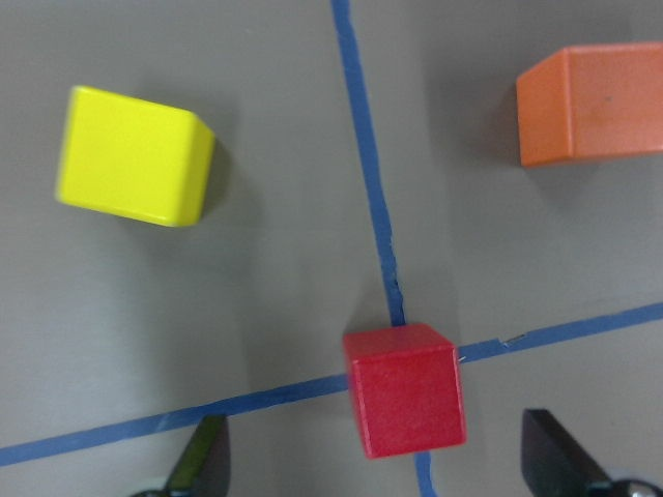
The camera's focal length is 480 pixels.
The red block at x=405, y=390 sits 73 mm from the gripper's fingertips.
